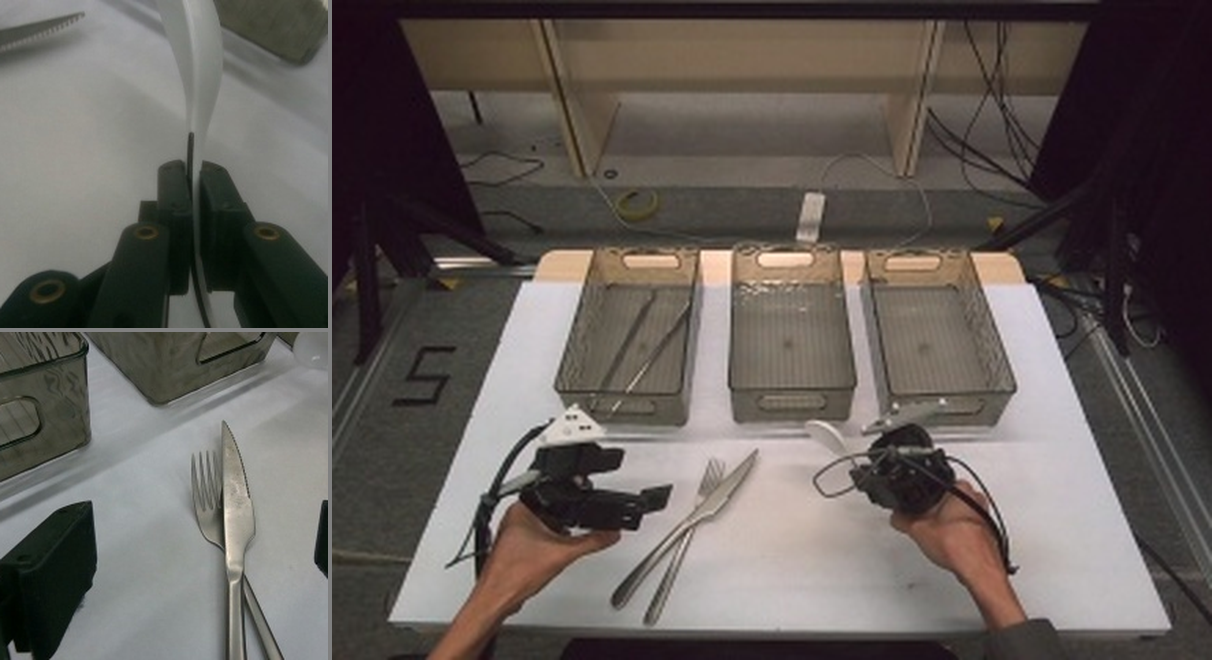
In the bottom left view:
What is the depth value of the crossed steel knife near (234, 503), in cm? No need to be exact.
roughly 20 centimeters

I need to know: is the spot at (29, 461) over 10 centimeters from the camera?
yes

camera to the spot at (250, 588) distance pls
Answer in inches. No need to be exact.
roughly 7 inches

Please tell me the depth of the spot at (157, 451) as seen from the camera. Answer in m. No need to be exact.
roughly 0.23 meters

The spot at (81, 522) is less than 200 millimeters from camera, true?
yes

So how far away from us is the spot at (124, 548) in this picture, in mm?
roughly 185 millimeters

